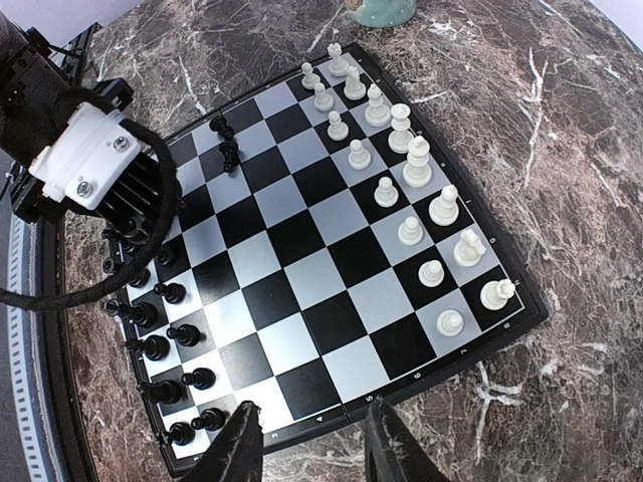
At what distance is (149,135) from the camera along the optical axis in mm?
138

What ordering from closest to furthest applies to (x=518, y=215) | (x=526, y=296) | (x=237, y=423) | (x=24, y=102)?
1. (x=237, y=423)
2. (x=24, y=102)
3. (x=526, y=296)
4. (x=518, y=215)

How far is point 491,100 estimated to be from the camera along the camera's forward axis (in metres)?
0.252

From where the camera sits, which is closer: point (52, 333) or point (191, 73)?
point (52, 333)

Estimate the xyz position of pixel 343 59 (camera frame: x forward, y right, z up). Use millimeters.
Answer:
(279, 28, 163)

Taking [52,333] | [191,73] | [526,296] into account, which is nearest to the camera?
[526,296]

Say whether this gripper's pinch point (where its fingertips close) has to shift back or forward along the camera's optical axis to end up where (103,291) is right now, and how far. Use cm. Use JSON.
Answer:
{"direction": "forward", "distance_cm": 2.9}

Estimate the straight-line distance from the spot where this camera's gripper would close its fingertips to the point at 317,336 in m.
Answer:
0.115

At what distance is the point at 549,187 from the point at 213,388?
11.20 inches

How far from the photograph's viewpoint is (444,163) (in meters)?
0.226

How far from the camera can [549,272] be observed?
7.91 inches

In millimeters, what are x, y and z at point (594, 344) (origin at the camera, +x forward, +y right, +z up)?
(177, 196, -72)

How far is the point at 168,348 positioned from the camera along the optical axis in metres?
0.228

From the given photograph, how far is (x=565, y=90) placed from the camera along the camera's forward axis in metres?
0.239

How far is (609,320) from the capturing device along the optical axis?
178mm

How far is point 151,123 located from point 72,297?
0.275 meters

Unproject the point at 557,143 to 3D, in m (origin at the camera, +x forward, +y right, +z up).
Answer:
(0.227, 0.202, 0.082)

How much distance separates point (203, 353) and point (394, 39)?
329mm

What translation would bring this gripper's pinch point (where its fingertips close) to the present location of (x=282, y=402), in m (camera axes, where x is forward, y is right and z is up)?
(0.106, -0.019, -0.049)

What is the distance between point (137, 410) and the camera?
0.235m

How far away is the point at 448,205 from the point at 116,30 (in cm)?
60.4

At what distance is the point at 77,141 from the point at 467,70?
0.307 meters

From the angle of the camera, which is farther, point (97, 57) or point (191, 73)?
point (97, 57)

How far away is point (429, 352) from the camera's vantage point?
19.1cm

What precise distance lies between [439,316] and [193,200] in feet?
0.658

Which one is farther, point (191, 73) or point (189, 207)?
point (191, 73)

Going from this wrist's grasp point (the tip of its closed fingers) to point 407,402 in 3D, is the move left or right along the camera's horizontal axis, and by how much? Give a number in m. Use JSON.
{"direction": "right", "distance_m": 0.060}
